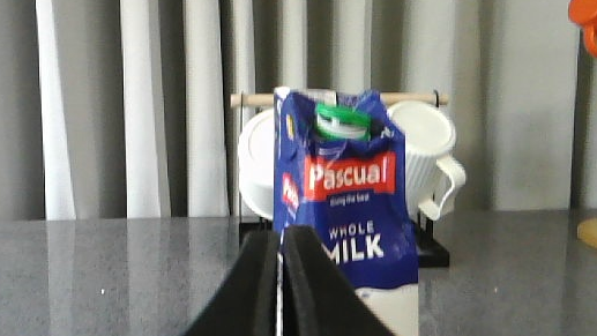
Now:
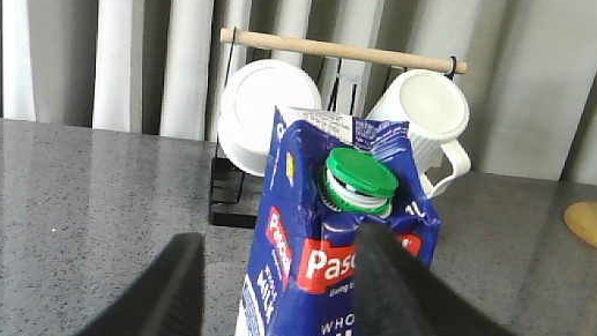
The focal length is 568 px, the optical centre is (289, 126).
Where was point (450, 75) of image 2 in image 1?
[436, 106]
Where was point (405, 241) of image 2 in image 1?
[384, 161]
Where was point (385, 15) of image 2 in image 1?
[374, 79]
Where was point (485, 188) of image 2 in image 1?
[499, 222]
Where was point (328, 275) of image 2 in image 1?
[326, 185]
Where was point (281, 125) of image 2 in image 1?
[279, 101]
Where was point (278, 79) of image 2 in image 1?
hidden
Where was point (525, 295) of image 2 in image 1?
[546, 291]
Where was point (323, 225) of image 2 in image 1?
[317, 148]
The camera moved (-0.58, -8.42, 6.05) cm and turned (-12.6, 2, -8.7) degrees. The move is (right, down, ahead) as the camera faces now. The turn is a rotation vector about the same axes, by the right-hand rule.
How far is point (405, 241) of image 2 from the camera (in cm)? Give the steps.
Same point in image 1: (384, 161)
Lens distortion: small
With the camera's turn undone = (384, 161) rotated by (12.6, -2, 8.7) degrees = (368, 49)
Parallax in y = 49 − 241 = -192 px
Pixels from centre = 49 − 126 = -77 px
Depth = (focal length × move down − pixels from centre × move ahead) ÷ parallax = (568 × (-8.42) − (-77) × 6.05) ÷ (-192) = (-4782.56 − (-465.85)) ÷ (-192) = -4316.71 ÷ (-192) = 22.5 cm
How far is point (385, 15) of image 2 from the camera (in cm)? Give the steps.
Same point in image 1: (374, 79)
Lens distortion: small
With the camera's turn undone = (374, 79) rotated by (12.6, -2, 8.7) degrees = (373, -37)
Parallax in y = -37 − 15 = -52 px
Pixels from centre = -37 − 126 = -163 px
Depth = (focal length × move down − pixels from centre × move ahead) ÷ parallax = (568 × (-8.42) − (-163) × 6.05) ÷ (-52) = (-4782.56 − (-986.15)) ÷ (-52) = -3796.41 ÷ (-52) = 73.0 cm
